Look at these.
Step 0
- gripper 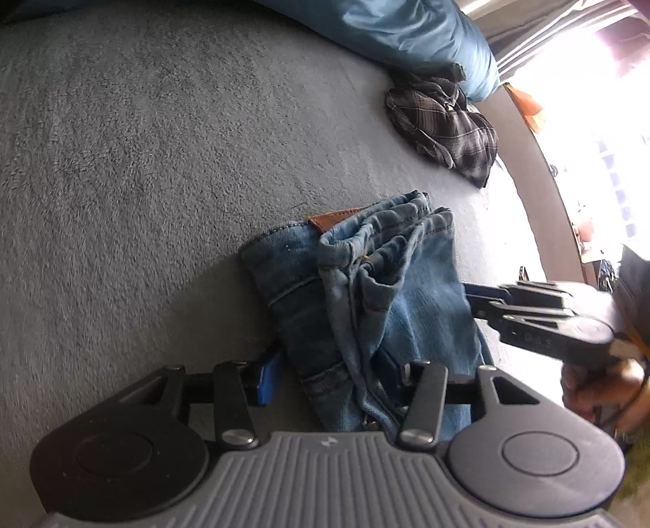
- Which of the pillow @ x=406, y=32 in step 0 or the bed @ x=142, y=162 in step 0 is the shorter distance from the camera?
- The bed.
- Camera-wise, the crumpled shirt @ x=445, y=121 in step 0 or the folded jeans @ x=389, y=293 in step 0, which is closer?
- The folded jeans.
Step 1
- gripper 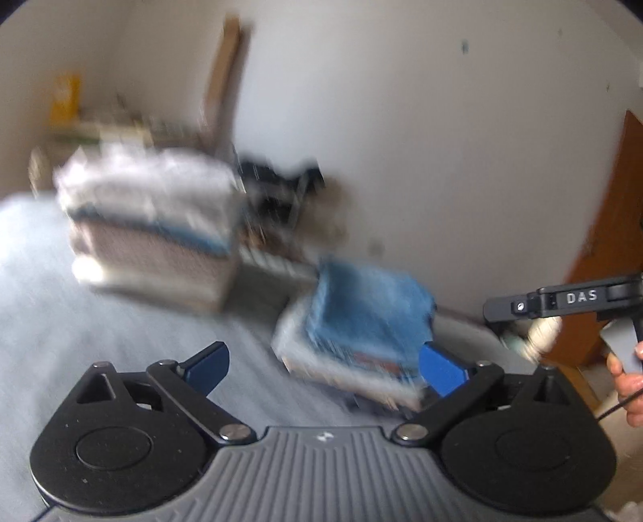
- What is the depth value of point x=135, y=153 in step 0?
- About 11.8 centimetres.
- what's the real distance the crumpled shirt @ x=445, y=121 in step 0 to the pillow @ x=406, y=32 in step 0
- About 13.3 centimetres.
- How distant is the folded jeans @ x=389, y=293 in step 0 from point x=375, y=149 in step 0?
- About 18.4 centimetres.
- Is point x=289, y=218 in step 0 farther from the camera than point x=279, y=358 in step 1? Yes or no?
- No.
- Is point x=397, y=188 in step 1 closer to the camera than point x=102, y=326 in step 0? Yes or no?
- No.
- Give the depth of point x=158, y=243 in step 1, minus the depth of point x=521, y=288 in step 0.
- 14.7 centimetres.
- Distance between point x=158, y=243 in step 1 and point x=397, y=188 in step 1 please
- About 132.2 centimetres.
